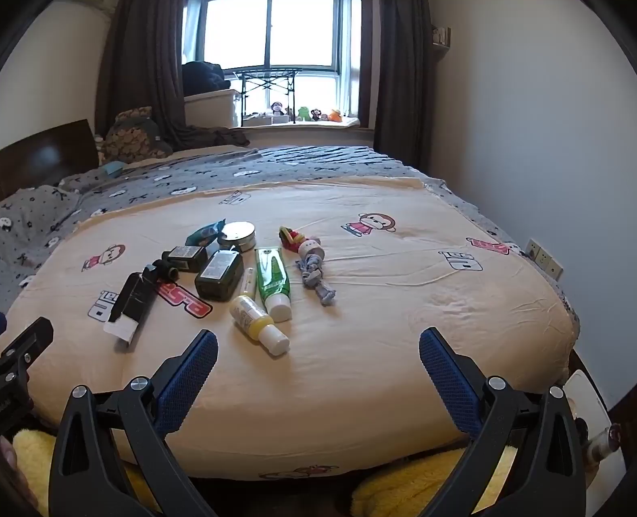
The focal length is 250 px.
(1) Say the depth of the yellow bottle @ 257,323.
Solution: ~24.5 cm
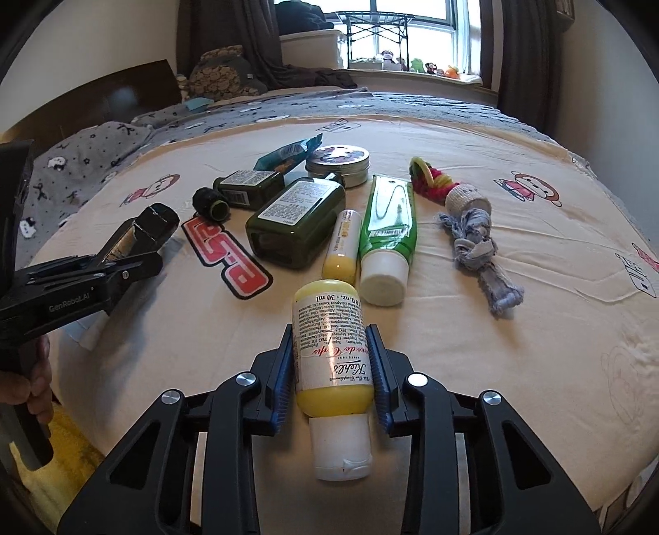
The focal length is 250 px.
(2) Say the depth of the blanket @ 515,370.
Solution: ~10.1 cm
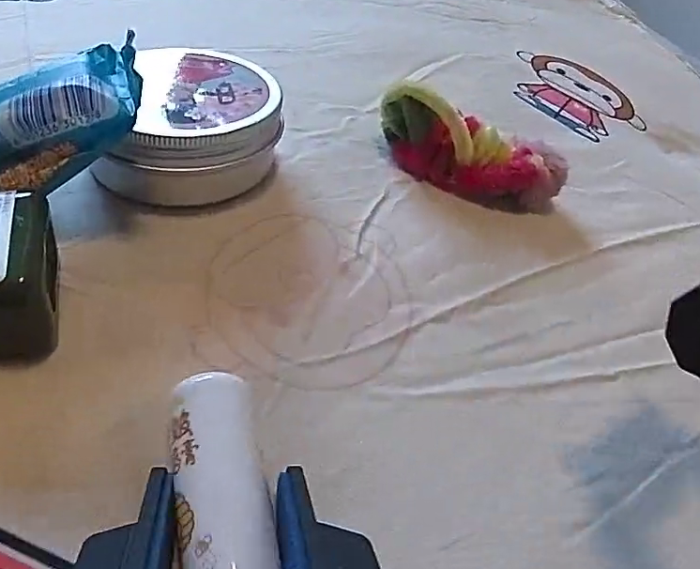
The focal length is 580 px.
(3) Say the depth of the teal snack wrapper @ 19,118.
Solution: ~13.3 cm
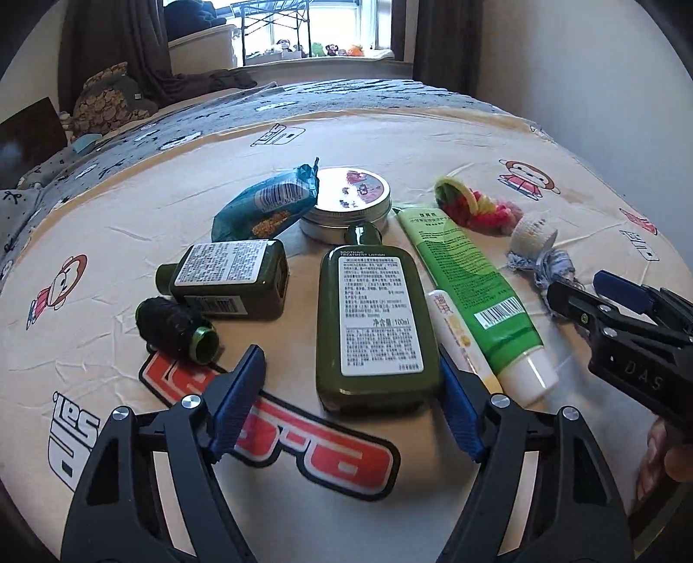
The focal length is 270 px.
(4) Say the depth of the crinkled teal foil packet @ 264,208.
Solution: ~15.2 cm
